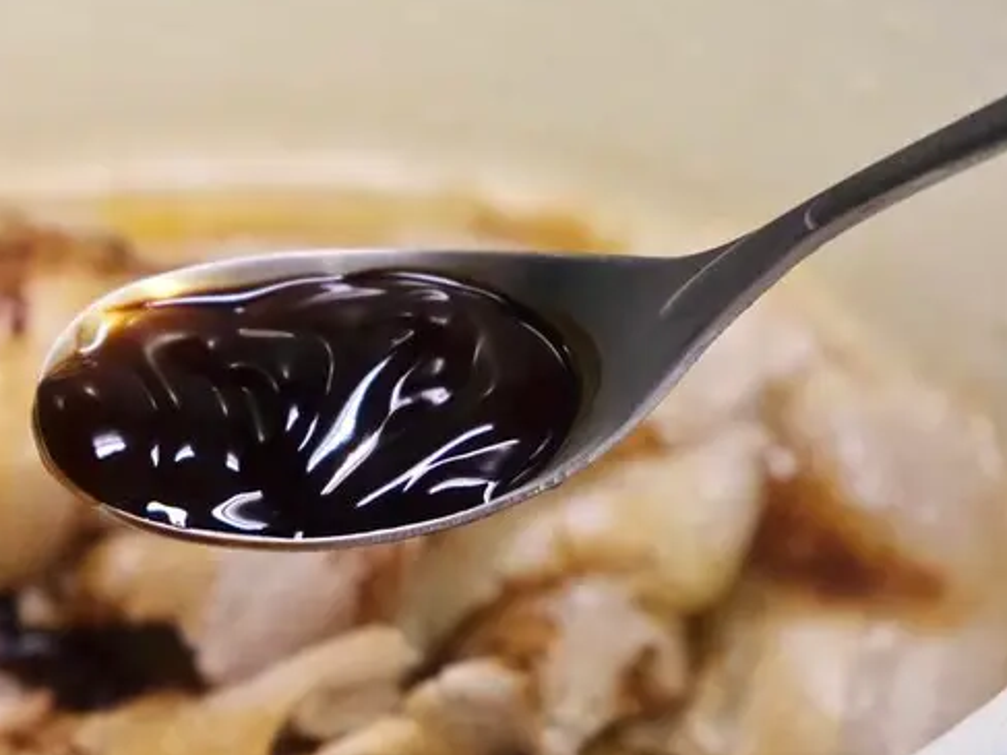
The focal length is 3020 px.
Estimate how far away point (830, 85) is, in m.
0.32
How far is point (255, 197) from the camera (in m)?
0.35
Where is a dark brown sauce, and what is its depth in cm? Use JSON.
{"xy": [309, 404], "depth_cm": 26.1}
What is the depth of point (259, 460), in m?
0.26
